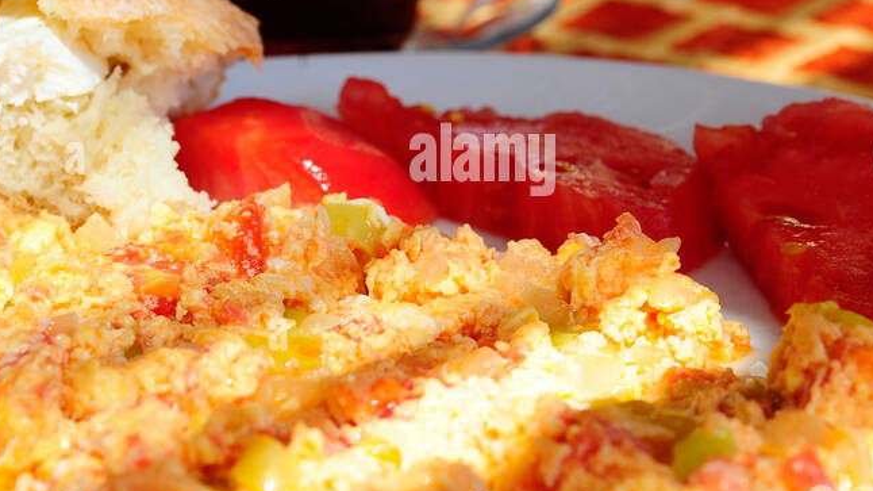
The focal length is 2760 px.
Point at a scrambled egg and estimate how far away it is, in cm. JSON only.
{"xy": [358, 410], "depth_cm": 39.8}
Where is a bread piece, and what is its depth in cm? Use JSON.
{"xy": [26, 65], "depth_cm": 47.9}
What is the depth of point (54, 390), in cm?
40.2
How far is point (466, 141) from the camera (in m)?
0.488
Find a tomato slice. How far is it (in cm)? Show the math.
Position in the image: (541, 169)
Endpoints: (337, 110), (712, 218)
Span in the image = √((712 − 337)² + (218 − 110)²) = 390 px
Real span ≈ 6.8 cm
Distance = focal length × real span ÷ span in the image = 2760 × 6.8 ÷ 390 = 48.1 cm
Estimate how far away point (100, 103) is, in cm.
48.2
